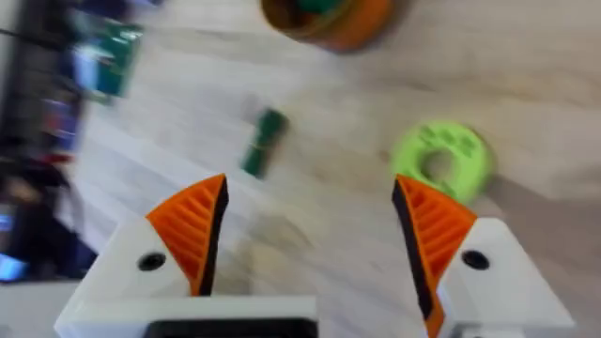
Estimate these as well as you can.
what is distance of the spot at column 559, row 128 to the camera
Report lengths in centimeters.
Around 30.3 centimeters

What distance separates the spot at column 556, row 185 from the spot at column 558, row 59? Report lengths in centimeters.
Around 11.2 centimeters

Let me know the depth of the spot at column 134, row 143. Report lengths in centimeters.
Around 71.9 centimeters

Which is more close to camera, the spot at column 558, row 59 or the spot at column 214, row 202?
The spot at column 214, row 202

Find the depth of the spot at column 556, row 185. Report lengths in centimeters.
Around 30.3 centimeters

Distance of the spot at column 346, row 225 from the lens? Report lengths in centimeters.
Around 42.1 centimeters

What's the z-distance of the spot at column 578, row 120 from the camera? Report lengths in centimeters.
Around 29.6 centimeters

